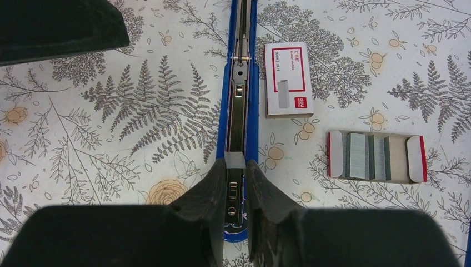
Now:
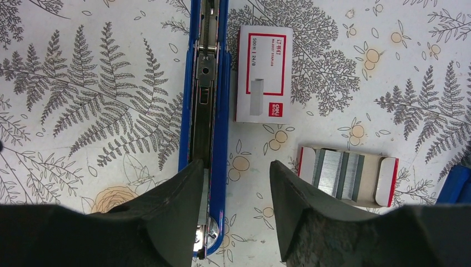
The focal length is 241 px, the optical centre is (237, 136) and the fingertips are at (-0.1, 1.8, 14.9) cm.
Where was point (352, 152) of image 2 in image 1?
[377, 135]
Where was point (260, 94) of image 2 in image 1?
[286, 91]
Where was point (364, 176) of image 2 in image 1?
[393, 158]
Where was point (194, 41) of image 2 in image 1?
[231, 53]
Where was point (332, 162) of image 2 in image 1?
[359, 146]
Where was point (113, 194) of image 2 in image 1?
[164, 187]
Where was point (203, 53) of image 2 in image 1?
[237, 61]
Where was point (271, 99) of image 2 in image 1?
[295, 95]
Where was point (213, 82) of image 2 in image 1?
[245, 81]
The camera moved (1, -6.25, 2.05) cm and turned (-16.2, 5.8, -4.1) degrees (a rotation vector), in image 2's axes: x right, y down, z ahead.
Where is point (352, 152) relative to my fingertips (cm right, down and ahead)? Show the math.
Match in image 1: (377, 135)
Lens distortion: small
Corrected for the turn = (377, 135) rotated by (16.2, -5.8, 4.1) degrees = (352, 76)
Disparity in y = 76 - 152 = -76 px
Pixels from centre = 76 - 136 = -60 px
Depth = (focal length * move down - pixels from centre * move ahead) / disparity = (241 * (-6.25) - (-60) * 2.05) / (-76) = (-1506.25 - (-123)) / (-76) = -1383.25 / (-76) = 18.2 cm
Right of the camera = (x - centre x) * depth / focal length = (352 - 237) * 18.2 / 241 = 8.7 cm
Down from the camera = (y - centre y) * depth / focal length = (152 - 136) * 18.2 / 241 = 1.2 cm
From the fingertips = (right, down, depth) - fingertips = (8.7, 1.2, 18.2) - (-0.1, 1.8, 14.9) = (8.8, -0.6, 3.3) cm
Between the fingers? no
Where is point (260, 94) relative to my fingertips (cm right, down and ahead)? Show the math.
Match in image 1: (286, 91)
Lens distortion: small
Corrected for the turn = (286, 91) rotated by (16.2, -5.8, 4.1) degrees = (270, 19)
Disparity in y = 19 - 94 = -75 px
Pixels from centre = 19 - 136 = -117 px
Depth = (focal length * move down - pixels from centre * move ahead) / disparity = (241 * (-6.25) - (-117) * 2.05) / (-75) = (-1506.25 - (-239.85)) / (-75) = -1266.4 / (-75) = 16.9 cm
Right of the camera = (x - centre x) * depth / focal length = (260 - 237) * 16.9 / 241 = 1.6 cm
Down from the camera = (y - centre y) * depth / focal length = (94 - 136) * 16.9 / 241 = -2.9 cm
From the fingertips = (right, down, depth) - fingertips = (1.6, -2.9, 16.9) - (-0.1, 1.8, 14.9) = (1.7, -4.7, 2.0) cm
Between the fingers? no
